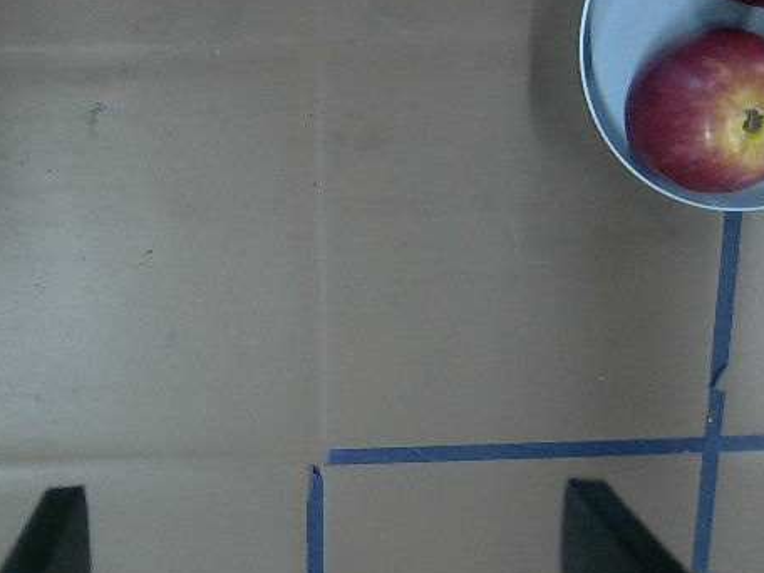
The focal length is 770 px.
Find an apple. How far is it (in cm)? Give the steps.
Pixel: (707, 104)
Edge pixels: (710, 30), (710, 191)
Span in the image = 191 - 30 = 161 px
Physical span ≈ 7.7 cm
Depth = focal length * physical span / span in the image = 770 * 7.7 / 161 = 36.8 cm
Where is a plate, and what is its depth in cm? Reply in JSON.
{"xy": [649, 2], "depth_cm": 40.4}
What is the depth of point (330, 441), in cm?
45.9
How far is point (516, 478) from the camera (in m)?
0.465
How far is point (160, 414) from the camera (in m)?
0.455
